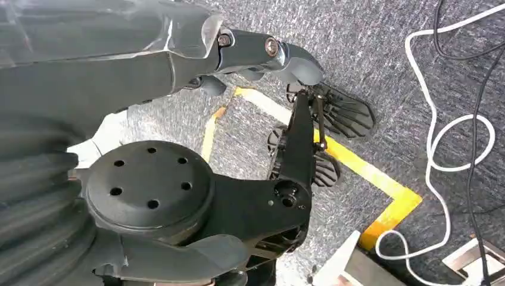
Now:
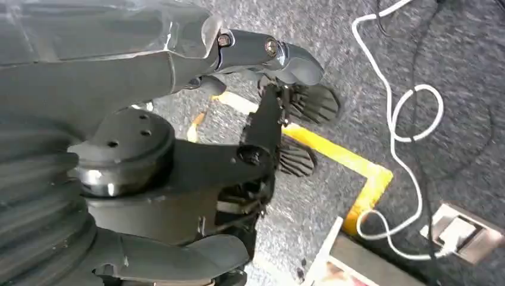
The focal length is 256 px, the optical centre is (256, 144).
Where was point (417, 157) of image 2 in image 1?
[452, 186]
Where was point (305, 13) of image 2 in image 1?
[350, 17]
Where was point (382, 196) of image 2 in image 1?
[405, 219]
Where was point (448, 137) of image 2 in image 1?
[492, 173]
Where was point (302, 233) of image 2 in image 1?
[314, 239]
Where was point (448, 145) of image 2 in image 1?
[491, 181]
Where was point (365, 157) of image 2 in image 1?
[394, 177]
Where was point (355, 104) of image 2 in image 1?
[392, 123]
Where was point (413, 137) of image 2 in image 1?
[452, 167]
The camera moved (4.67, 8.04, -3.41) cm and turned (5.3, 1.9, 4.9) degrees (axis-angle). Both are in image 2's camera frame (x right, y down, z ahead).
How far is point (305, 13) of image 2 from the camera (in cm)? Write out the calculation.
In image 1: (350, 17)
Lens distortion: small
Without the rotation = (350, 17) rotated by (-5.3, -1.9, -4.9) degrees = (327, 40)
Disparity in y = 40 - 13 = 27 px
Pixels from centre = 40 - 144 = -104 px
Depth = (focal length · move down - pixels from centre · move ahead) / disparity = (256 · 8.04 - (-104) · (-3.41)) / 27 = (2058.24 - 354.64) / 27 = 1703.6 / 27 = 63.1 cm
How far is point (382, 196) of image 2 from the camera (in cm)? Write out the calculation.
In image 1: (405, 219)
Lens distortion: small
Without the rotation = (405, 219) rotated by (-5.3, -1.9, -4.9) degrees = (405, 231)
Disparity in y = 231 - 196 = 35 px
Pixels from centre = 231 - 144 = 87 px
Depth = (focal length · move down - pixels from centre · move ahead) / disparity = (256 · 8.04 - 87 · (-3.41)) / 35 = (2058.24 - (-296.67)) / 35 = 2354.91 / 35 = 67.3 cm
